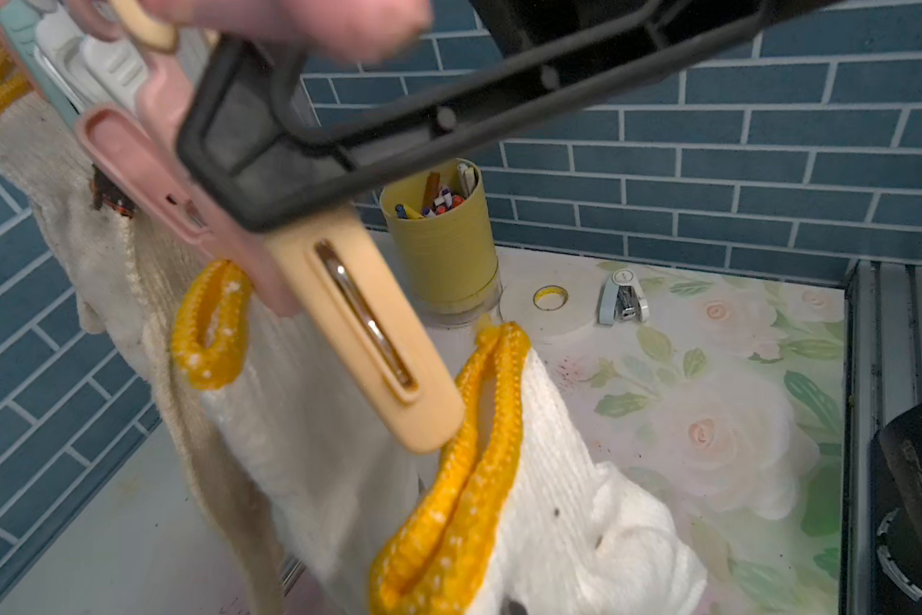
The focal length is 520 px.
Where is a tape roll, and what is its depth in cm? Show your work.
Position in the image: (548, 301)
Opposite edges: (500, 297), (597, 305)
Size in the image = √((597 - 500)² + (305 - 297)²) = 97 px
True size ≈ 11.8 cm
Distance = focal length · true size / size in the image = 520 · 11.8 / 97 = 63.3 cm
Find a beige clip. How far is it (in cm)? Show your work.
Position in the image: (324, 248)
Opposite edges: (336, 351), (410, 305)
Size in the image = √((410 - 336)² + (351 - 305)²) = 87 px
True size ≈ 1.3 cm
Distance = focal length · true size / size in the image = 520 · 1.3 / 87 = 7.8 cm
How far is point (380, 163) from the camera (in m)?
0.070
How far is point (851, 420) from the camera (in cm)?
46.7
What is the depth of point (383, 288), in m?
0.079
